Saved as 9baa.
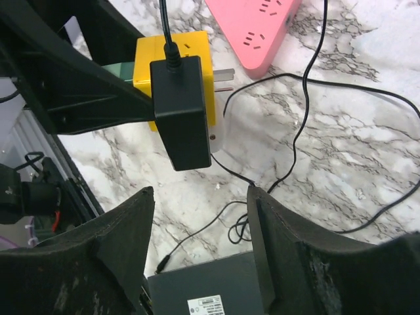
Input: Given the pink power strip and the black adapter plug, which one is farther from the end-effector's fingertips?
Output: pink power strip
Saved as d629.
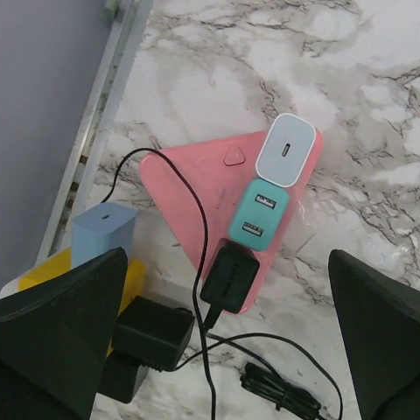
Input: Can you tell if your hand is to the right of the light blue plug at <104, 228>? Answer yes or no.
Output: yes
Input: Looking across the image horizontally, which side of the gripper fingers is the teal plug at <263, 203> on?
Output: right
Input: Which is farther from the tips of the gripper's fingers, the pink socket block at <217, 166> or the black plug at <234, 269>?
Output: pink socket block
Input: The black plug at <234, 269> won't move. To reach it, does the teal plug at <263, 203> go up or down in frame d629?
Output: down
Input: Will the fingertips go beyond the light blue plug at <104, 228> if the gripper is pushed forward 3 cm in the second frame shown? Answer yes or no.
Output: no
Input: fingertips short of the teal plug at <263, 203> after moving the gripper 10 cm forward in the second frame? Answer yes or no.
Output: no
